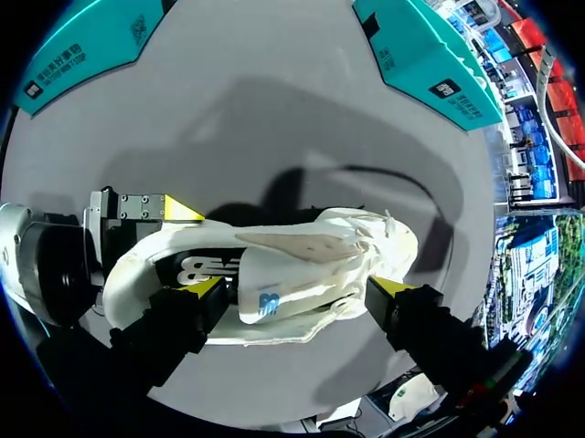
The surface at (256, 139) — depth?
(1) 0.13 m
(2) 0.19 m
(2)
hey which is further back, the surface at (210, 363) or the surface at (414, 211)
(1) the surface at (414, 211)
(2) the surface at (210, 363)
(1)
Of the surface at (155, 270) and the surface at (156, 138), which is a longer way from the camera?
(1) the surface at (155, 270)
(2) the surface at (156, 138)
(2)
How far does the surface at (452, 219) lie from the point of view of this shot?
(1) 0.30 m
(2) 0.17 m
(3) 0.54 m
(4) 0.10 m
(1)
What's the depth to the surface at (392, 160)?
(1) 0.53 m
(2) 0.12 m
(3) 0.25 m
(3)
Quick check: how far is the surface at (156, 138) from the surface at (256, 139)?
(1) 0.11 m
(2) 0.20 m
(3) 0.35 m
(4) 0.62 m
(1)
